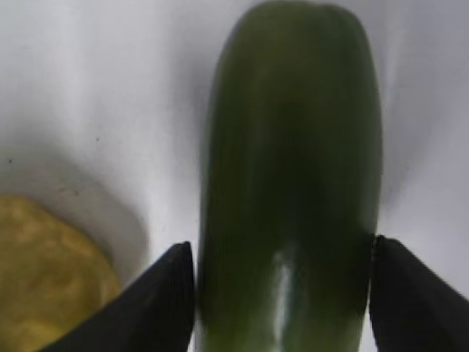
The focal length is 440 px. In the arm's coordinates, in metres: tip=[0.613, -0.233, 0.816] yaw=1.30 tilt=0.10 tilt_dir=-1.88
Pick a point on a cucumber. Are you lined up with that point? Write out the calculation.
Cucumber: at (288, 199)
Going straight down, the gripper lands at: (281, 266)
Gap right in the picture: about 0.003 m
Gap up in the picture: about 0.028 m
Picture right, in the arm's axes = (cos(yaw), sin(yaw)) = (cos(1.30), sin(1.30)) = (0.267, 0.964)
Picture up, in the arm's axes = (-sin(yaw), cos(yaw)) = (-0.964, 0.267)
Move = gap right * picture right + gap up * picture up = 0.003 * (0.267, 0.964) + 0.028 * (-0.964, 0.267) = (-0.026, 0.010) m
Target = tip + move = (0.613, -0.233) + (-0.026, 0.010) = (0.587, -0.223) m
Distance to move = sqrt((-0.026)^2 + 0.010^2) = 0.028 m
Lined up (within 0.02 m)? 0.028 >= 0.02, so no
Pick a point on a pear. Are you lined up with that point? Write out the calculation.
Pear: at (39, 281)
Going straight down, the gripper lands at: (281, 266)
Gap right in the picture: about -0.057 m
Gap up in the picture: about 0.005 m (as if seen from straight overhead; perspective puts the point's pixel below the landing spot)
Picture right, in the arm's axes = (cos(yaw), sin(yaw)) = (cos(1.30), sin(1.30)) = (0.267, 0.964)
Picture up, in the arm's axes = (-sin(yaw), cos(yaw)) = (-0.964, 0.267)
Move = gap right * picture right + gap up * picture up = -0.057 * (0.267, 0.964) + 0.005 * (-0.964, 0.267) = (-0.020, -0.054) m
Target = tip + move = (0.613, -0.233) + (-0.020, -0.054) = (0.593, -0.287) m
Distance to move = sqrt((-0.020)^2 + (-0.054)^2) = 0.058 m
Lined up (within 0.02 m)? 0.058 >= 0.02, so no
